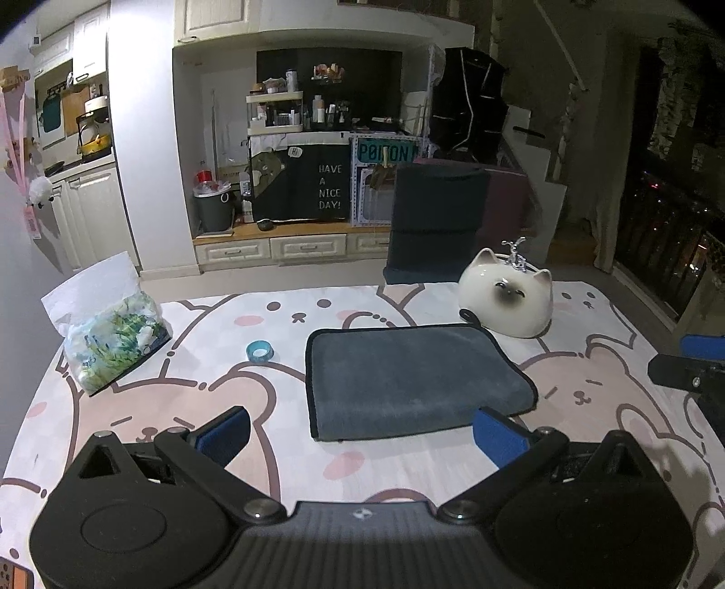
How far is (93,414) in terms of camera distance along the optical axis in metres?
0.365

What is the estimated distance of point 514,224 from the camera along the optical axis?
194.9 centimetres

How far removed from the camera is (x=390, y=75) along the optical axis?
5.836ft

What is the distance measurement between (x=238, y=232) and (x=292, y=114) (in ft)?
2.670

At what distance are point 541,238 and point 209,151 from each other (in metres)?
2.514

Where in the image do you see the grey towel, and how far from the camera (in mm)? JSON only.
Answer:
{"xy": [415, 378], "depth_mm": 450}

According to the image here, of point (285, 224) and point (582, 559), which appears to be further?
point (285, 224)

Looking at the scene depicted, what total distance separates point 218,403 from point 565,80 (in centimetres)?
262.4

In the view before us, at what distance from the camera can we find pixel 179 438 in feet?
0.285

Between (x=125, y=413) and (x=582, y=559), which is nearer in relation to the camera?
(x=582, y=559)

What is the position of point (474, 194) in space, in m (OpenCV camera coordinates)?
(0.430, -0.523, 1.168)

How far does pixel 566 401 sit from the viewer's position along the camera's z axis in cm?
43.2

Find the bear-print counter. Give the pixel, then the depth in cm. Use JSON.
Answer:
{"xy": [589, 389], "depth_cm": 45.1}

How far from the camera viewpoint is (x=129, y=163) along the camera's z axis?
1.484 m

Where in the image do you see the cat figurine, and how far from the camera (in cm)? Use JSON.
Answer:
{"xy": [508, 298], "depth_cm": 50.8}

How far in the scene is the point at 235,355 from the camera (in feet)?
1.577

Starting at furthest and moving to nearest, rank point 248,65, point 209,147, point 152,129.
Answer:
point 209,147
point 248,65
point 152,129

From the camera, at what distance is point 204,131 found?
182.4cm

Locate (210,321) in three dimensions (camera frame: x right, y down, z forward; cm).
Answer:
(-25.6, -1.6, 53.5)

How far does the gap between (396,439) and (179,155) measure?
1962mm
